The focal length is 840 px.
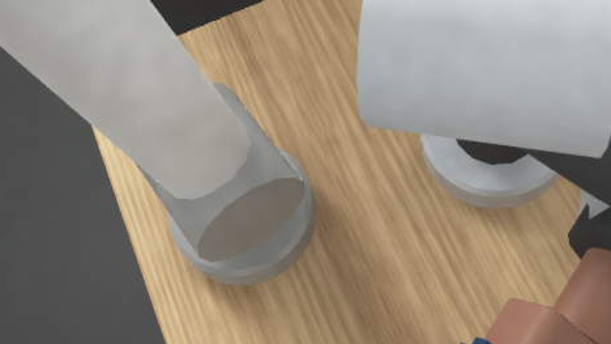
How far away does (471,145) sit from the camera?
665 millimetres

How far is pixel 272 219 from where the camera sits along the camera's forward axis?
64.0 centimetres

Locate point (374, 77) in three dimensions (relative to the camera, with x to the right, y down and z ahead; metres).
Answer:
(0.028, -0.039, 0.345)

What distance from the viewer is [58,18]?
0.384 metres

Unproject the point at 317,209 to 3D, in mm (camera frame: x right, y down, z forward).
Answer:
(11, 32, 729)

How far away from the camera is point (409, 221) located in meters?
0.711

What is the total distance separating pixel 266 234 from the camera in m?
0.657

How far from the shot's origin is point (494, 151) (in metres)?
0.656

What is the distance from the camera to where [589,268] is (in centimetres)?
49.1

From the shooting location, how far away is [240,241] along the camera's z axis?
0.637m

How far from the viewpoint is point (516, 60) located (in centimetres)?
32.5
